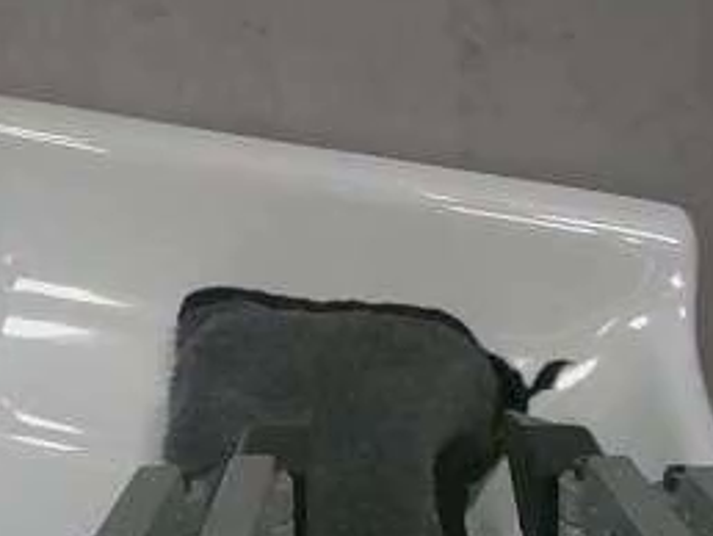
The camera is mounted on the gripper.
| the spot at pixel <261, 20> distance from lens | 32 centimetres |
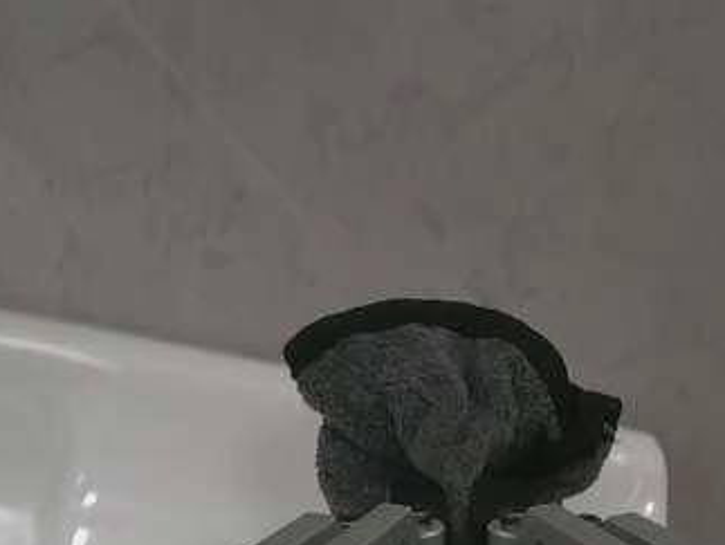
| the spot at pixel <301, 93> distance from lens | 30 centimetres |
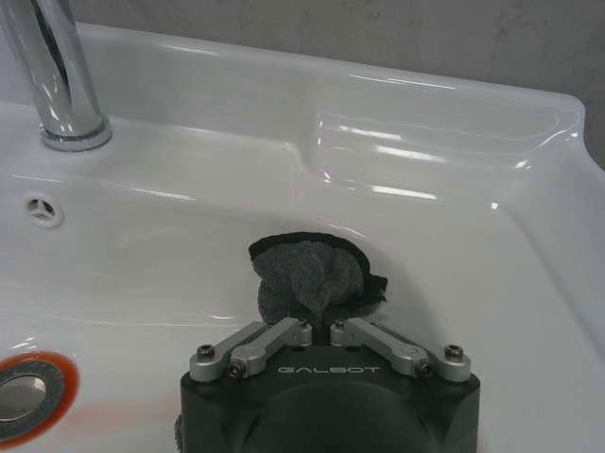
| the spot at pixel <359, 33> distance from lens | 28 centimetres |
